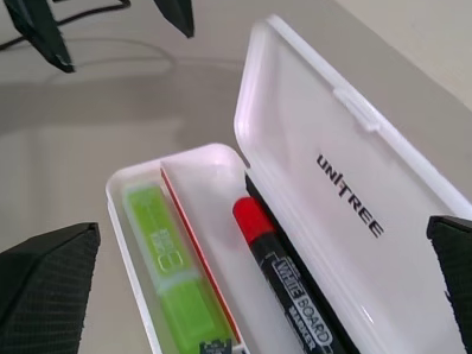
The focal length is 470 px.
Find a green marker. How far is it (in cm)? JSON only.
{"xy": [195, 317], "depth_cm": 21.2}
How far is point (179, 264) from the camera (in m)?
0.231
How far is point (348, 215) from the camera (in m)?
0.209
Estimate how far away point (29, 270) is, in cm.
7.1
